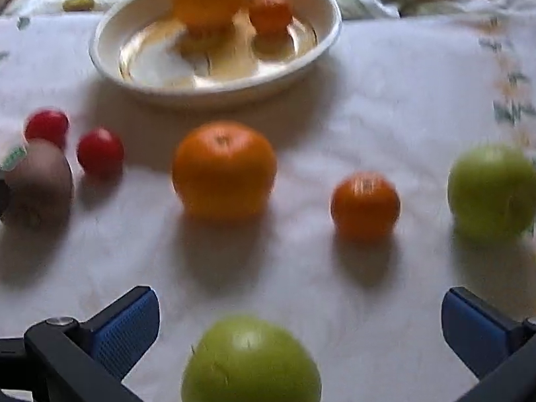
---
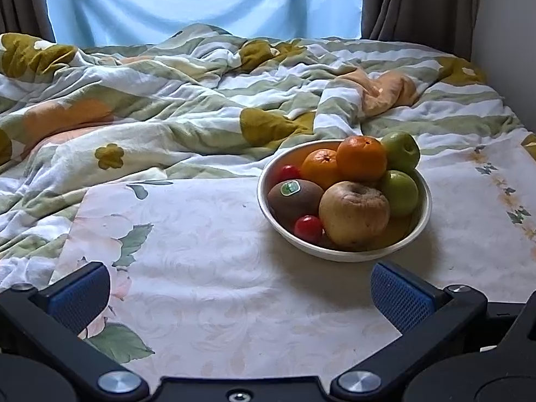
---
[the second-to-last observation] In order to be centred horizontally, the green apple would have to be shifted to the left.
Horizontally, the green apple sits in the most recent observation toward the right.
